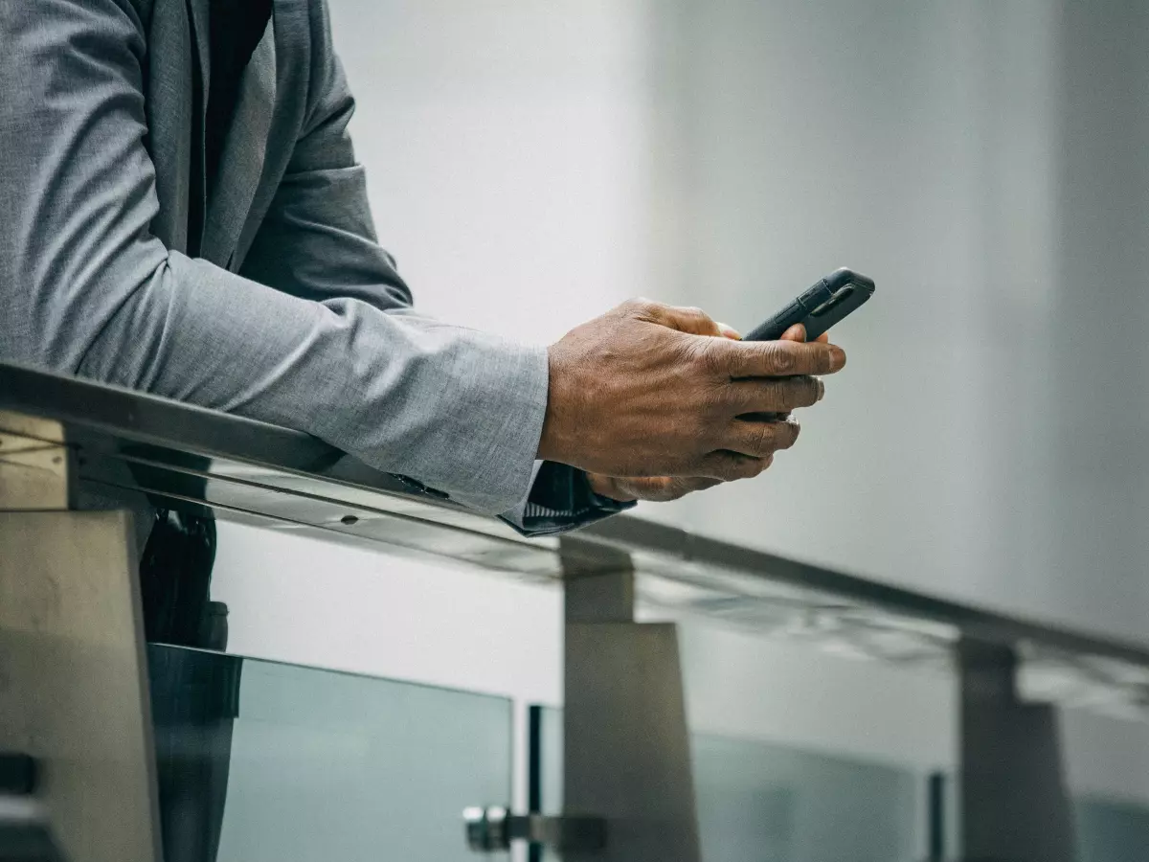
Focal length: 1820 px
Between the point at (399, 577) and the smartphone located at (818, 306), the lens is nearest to the smartphone located at (818, 306).
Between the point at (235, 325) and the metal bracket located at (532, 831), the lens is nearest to the point at (235, 325).
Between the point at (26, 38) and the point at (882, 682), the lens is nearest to the point at (26, 38).
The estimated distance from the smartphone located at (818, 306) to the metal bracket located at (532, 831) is 33.9 cm.
